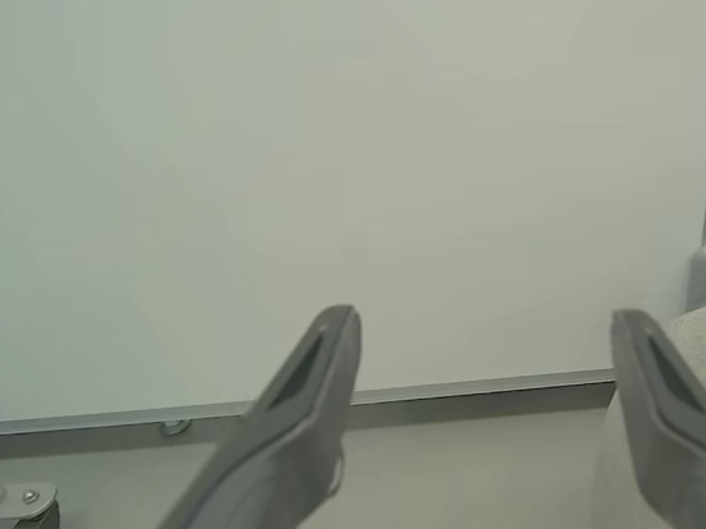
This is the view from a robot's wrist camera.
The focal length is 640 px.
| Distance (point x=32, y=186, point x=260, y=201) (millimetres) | 221 |
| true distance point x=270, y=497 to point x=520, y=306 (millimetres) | 632 |
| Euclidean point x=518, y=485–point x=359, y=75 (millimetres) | 465 |
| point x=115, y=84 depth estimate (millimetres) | 615 |
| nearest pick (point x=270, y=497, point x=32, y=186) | point x=270, y=497 |
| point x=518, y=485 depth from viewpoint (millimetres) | 680 |
